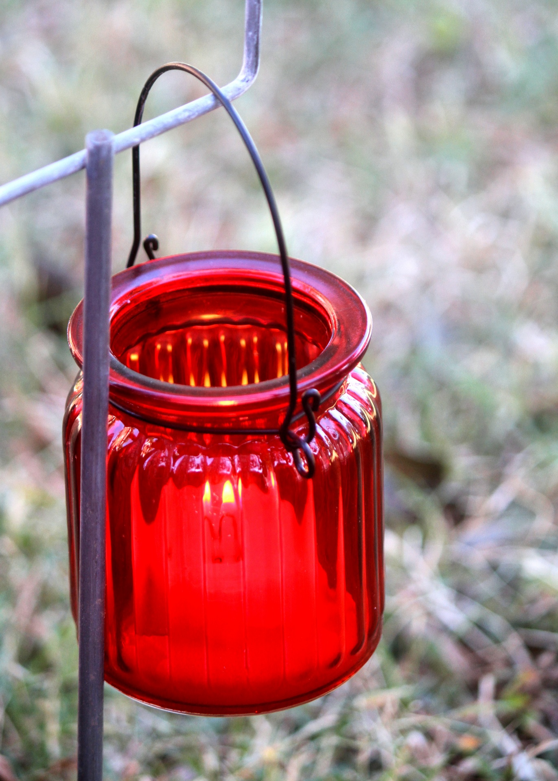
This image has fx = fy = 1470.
How far should the jaws open to grab the red glass lantern? Answer: 8.4 cm
What's the biggest dimension of the red glass lantern? Answer: 16.2 cm
Longest side of the black wire handle — how long? Answer: 10.9 cm
What's the distance from my viewpoint to the black wire handle? Answer: 37.1 cm
